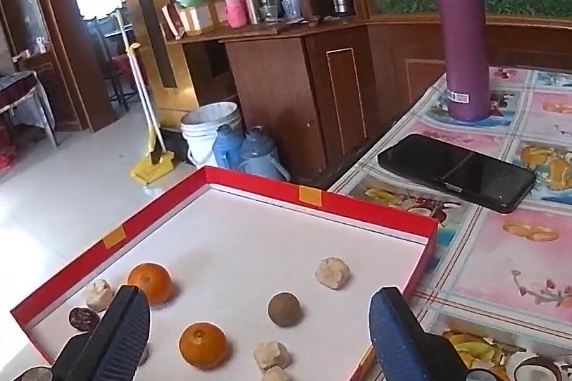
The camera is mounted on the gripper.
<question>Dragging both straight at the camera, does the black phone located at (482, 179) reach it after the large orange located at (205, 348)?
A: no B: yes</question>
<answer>B</answer>
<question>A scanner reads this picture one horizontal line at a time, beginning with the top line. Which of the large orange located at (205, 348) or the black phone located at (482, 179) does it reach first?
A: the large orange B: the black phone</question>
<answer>B</answer>
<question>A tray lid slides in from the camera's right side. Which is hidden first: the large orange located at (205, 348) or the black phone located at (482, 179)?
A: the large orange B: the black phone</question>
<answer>B</answer>
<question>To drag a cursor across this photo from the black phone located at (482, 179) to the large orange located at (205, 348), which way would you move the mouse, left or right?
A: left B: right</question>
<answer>A</answer>
